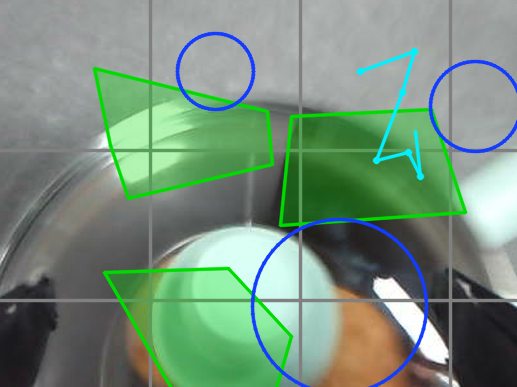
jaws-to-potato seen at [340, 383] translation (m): 0.027 to the right, 0.054 down, 0.033 forward
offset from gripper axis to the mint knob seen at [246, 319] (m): 0.001 to the left, 0.012 down
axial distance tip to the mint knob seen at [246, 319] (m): 0.007
